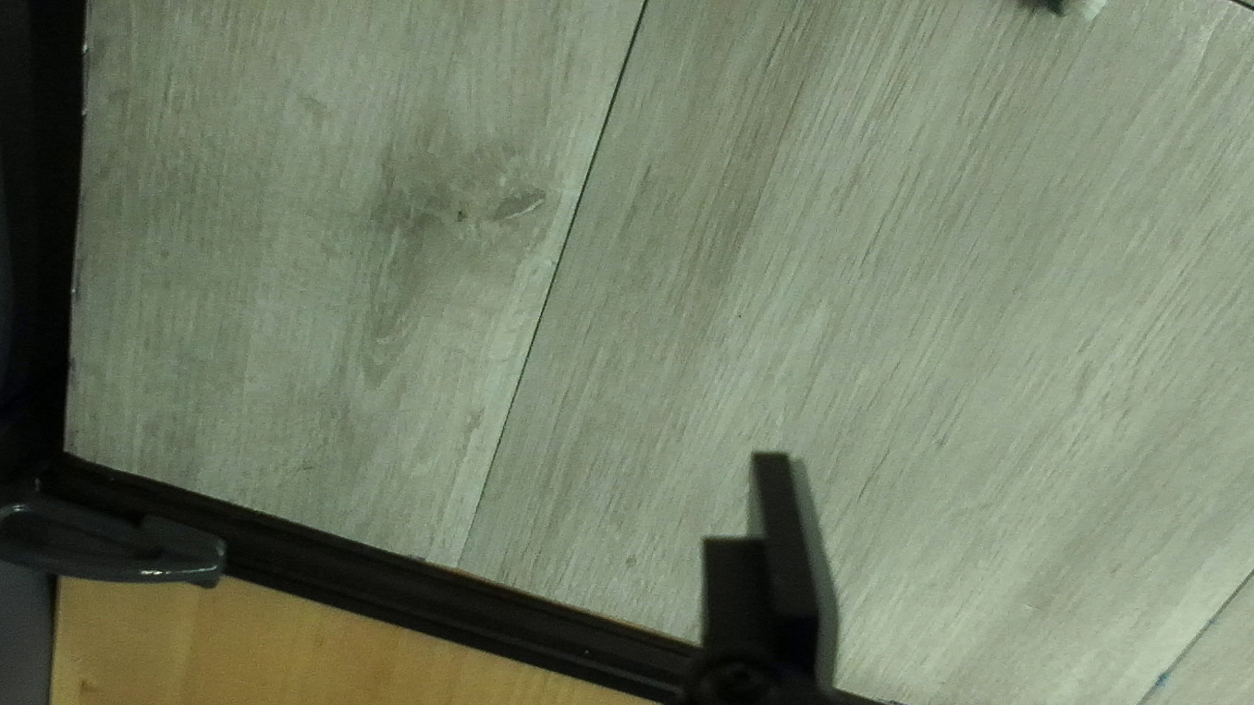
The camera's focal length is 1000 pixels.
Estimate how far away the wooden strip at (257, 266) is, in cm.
34.5
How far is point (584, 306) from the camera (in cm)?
35.4
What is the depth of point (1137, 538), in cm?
40.5
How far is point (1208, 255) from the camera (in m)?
0.343
